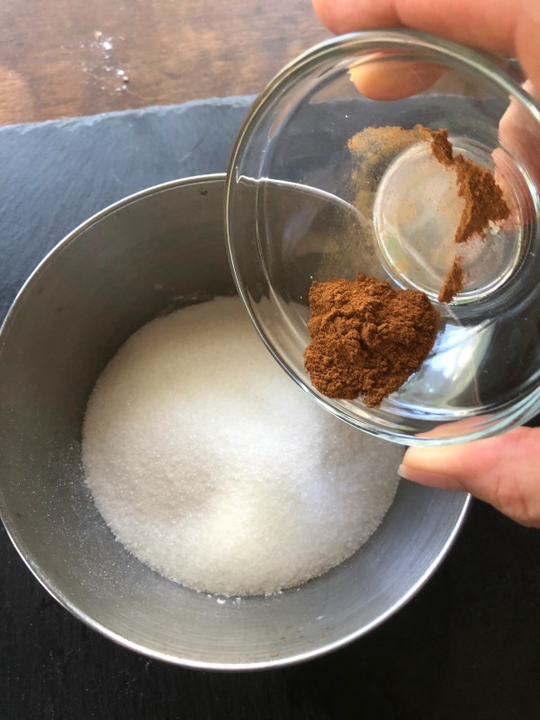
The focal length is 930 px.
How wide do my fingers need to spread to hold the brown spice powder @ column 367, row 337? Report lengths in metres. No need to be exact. About 0.03 m across.
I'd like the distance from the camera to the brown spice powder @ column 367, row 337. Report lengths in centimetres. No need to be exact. That's 23 cm.
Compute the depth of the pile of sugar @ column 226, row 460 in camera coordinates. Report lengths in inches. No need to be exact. About 12 in.
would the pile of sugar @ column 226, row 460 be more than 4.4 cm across Yep.
